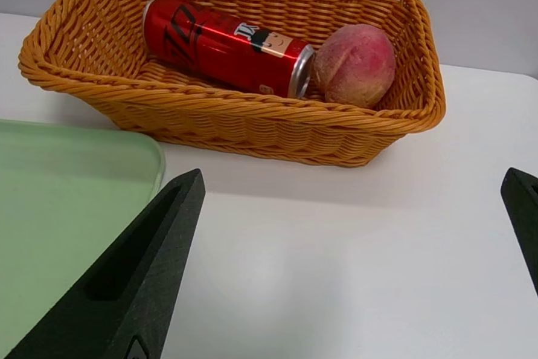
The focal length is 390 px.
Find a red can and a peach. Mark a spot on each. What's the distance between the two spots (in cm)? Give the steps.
Red can: pixel (216, 45), depth ≈ 34.3 cm
Peach: pixel (353, 67), depth ≈ 32.3 cm
Offset in the image plane ≈ 12.1 cm
Depth offset = 34.3 - 32.3 = 2.0 cm
Distance = sqrt(offset in the image plane^2 + depth offset^2) = sqrt(12.1^2 + 2.0^2) = 12.3 cm
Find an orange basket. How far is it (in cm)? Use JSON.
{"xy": [85, 58], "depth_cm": 31.1}
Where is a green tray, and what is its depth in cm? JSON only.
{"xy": [41, 187], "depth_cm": 30.4}
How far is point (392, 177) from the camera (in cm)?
36.3
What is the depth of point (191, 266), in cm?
28.4
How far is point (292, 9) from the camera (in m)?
0.389
